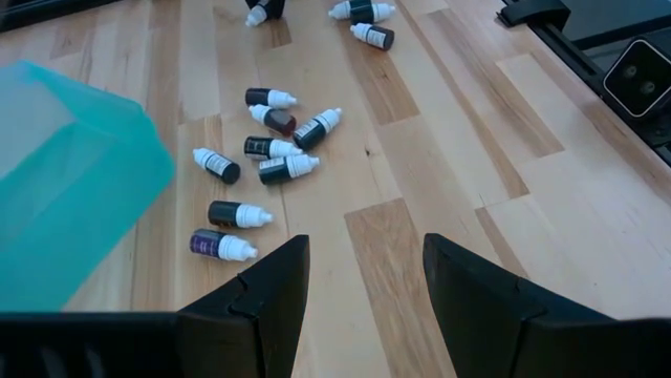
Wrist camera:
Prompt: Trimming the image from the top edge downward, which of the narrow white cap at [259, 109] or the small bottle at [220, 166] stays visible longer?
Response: the small bottle

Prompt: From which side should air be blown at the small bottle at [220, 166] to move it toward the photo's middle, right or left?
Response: left

